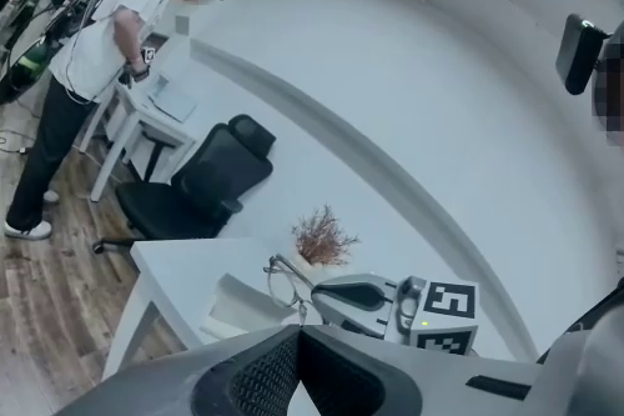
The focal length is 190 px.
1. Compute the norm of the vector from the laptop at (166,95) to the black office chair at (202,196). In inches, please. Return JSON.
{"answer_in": 36.1}
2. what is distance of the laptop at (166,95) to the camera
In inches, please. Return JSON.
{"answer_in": 43.0}
